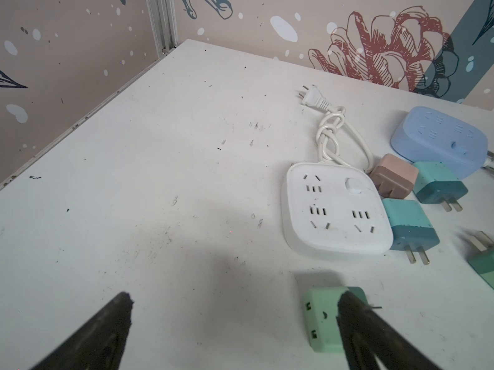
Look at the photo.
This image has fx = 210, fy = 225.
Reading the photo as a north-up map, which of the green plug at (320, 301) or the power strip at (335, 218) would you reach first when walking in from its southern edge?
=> The green plug
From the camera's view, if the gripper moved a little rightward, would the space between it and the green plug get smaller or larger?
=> Smaller
